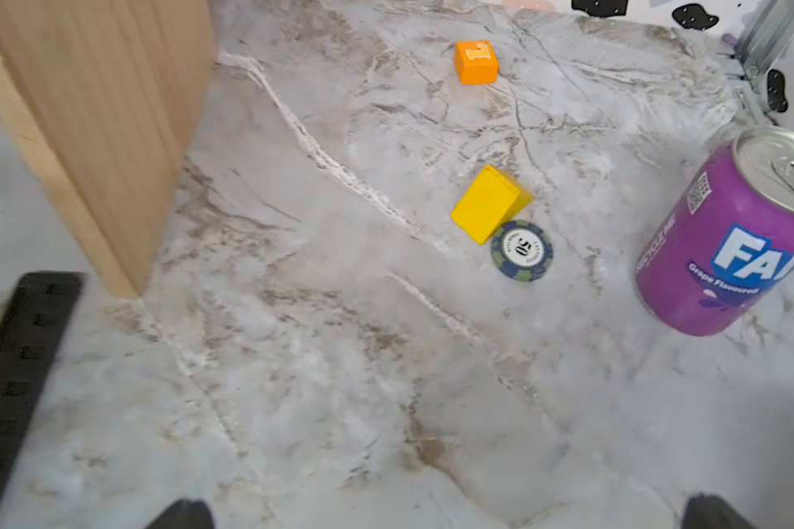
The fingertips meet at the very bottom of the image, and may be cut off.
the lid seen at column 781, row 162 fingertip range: 24.8 centimetres
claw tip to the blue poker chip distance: 26.4 centimetres
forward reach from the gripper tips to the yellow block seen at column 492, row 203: 25.7 centimetres
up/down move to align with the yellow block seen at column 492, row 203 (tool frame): down: 6.6 centimetres
